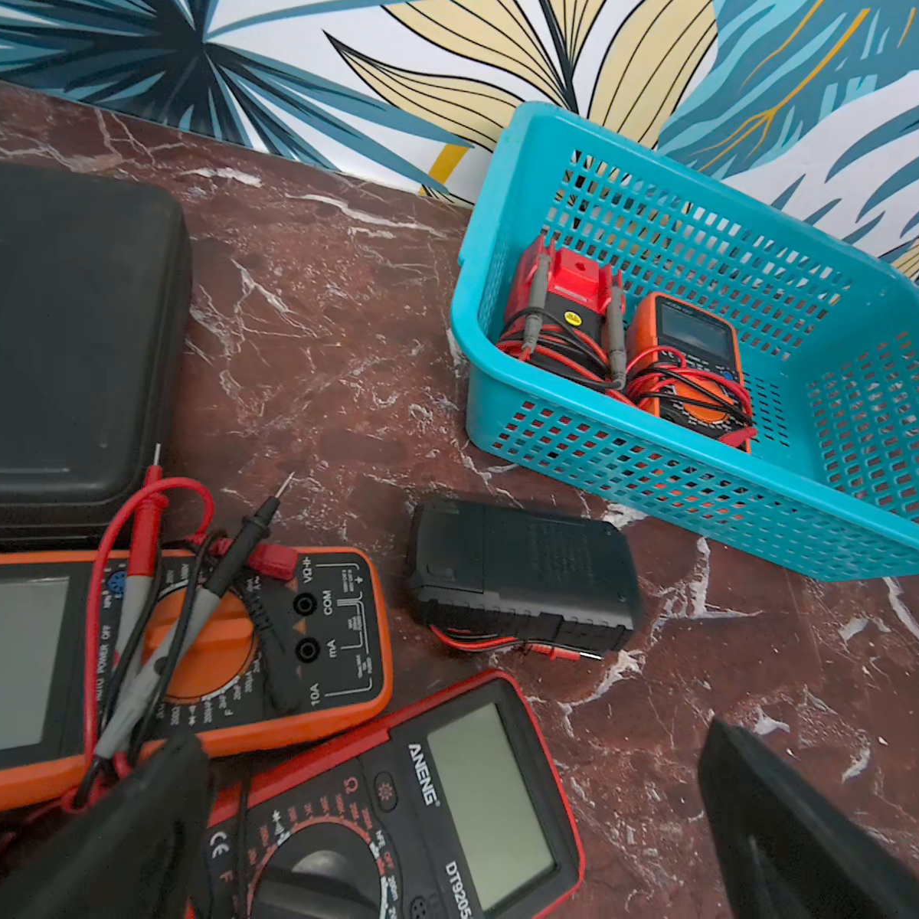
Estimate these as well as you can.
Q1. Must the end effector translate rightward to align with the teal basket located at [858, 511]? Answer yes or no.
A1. yes

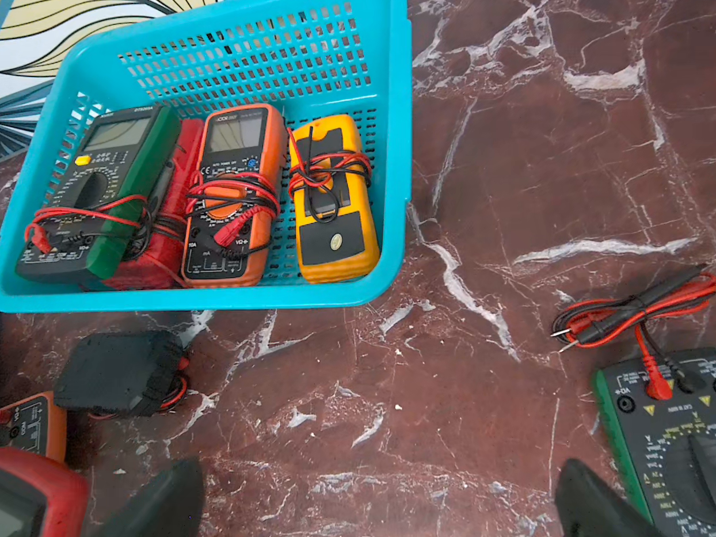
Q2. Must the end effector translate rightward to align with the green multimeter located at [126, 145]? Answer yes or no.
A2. no

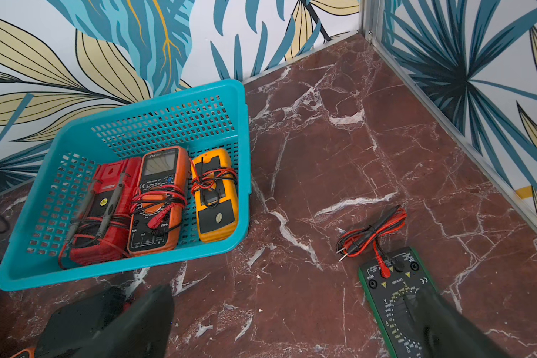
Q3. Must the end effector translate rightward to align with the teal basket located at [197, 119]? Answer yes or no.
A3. no

